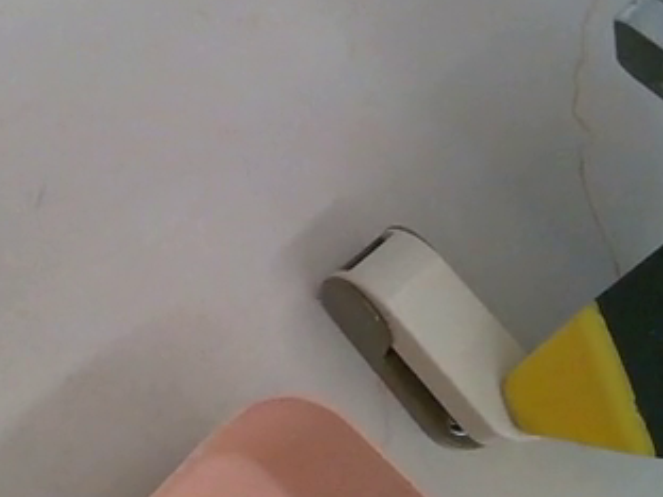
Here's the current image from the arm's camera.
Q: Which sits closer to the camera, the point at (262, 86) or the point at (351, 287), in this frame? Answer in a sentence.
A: Weighing the point at (262, 86) against the point at (351, 287) for camera distance, the nearer is the point at (351, 287).
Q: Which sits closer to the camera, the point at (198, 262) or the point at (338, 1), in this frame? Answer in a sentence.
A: Weighing the point at (198, 262) against the point at (338, 1) for camera distance, the nearer is the point at (198, 262).
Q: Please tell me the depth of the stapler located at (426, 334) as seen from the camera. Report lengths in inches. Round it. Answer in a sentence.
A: The distance from the camera to the stapler located at (426, 334) is 9 in.
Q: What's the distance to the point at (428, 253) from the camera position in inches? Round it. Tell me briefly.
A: The depth of the point at (428, 253) is 9 in.
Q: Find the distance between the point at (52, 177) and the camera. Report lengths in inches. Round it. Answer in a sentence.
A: The z-distance from the camera to the point at (52, 177) is 9 in.
